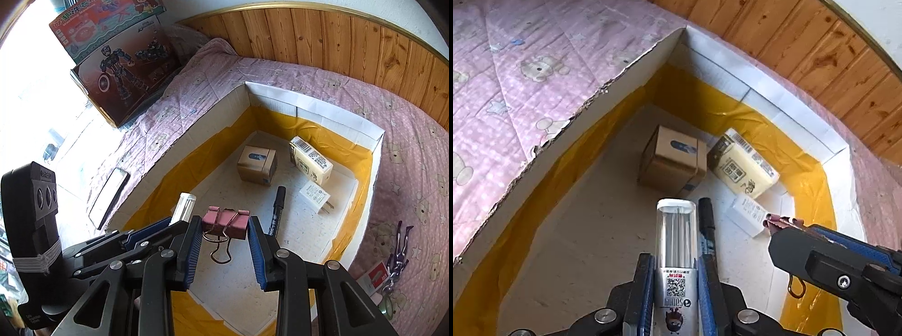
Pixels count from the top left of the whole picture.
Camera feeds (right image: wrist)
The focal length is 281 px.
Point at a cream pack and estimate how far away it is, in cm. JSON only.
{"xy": [743, 164], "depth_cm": 28.4}
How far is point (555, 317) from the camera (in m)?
0.18
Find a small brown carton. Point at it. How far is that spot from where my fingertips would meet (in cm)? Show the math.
Where the fingertips would meet: at (672, 263), depth: about 13.1 cm
Small brown carton: at (672, 162), depth: about 24.1 cm
Ahead = object depth - fingertip depth = 24.1 - 13.1 = 11.0 cm
Right of the fingertips: about 0.0 cm
Down from the fingertips: about -5.9 cm
Total distance = sqrt(ahead^2 + right^2 + down^2) = sqrt(11.0^2 + 0.0^2 + (-5.9)^2) = 12.5 cm
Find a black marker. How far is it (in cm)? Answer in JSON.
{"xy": [708, 223], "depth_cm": 26.4}
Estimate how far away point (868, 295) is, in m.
0.07
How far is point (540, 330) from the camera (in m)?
0.17
